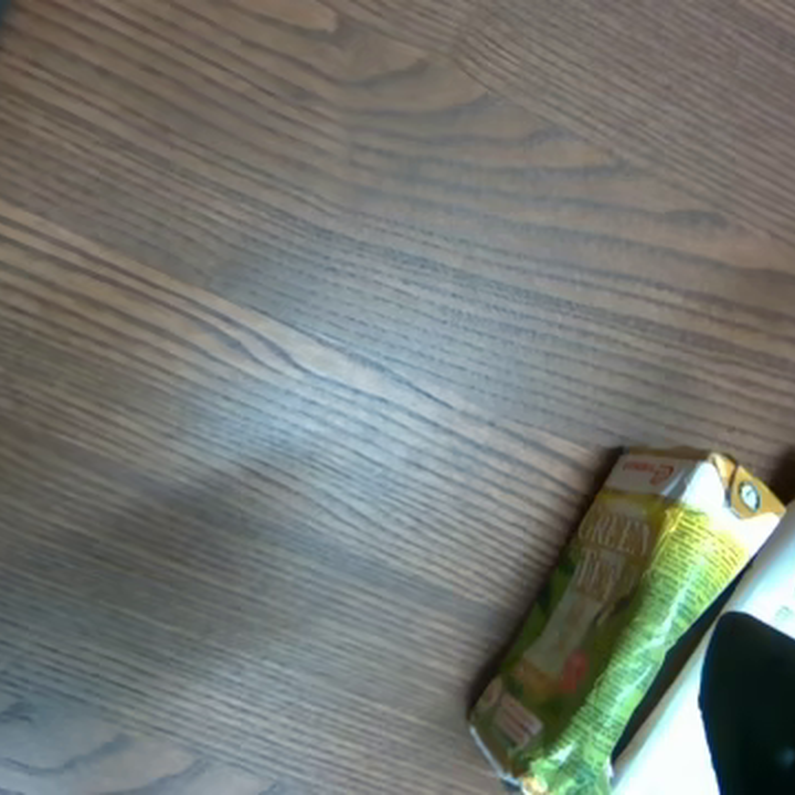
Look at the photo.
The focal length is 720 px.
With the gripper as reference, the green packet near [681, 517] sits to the right.
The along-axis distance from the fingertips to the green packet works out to 0.13 metres.
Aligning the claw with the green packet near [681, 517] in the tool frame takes 0.12 metres right and 0.07 metres down.
